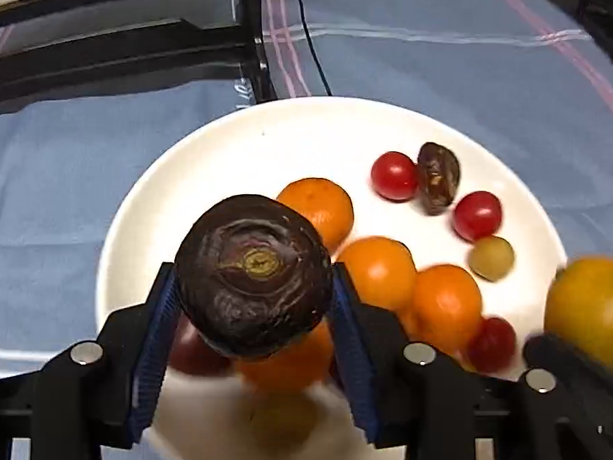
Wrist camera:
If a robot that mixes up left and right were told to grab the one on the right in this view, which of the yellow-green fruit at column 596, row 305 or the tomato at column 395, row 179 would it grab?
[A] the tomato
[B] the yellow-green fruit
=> A
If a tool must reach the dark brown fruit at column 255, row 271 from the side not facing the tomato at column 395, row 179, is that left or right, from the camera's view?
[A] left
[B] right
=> A
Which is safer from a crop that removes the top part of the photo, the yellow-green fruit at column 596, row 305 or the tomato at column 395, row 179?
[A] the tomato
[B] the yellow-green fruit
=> B
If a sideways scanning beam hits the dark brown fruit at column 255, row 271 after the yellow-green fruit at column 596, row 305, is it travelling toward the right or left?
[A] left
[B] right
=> A
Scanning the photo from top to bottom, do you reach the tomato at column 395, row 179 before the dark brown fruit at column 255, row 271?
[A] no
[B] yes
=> B
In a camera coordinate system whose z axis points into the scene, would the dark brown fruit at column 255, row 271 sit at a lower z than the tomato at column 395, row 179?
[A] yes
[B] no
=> A
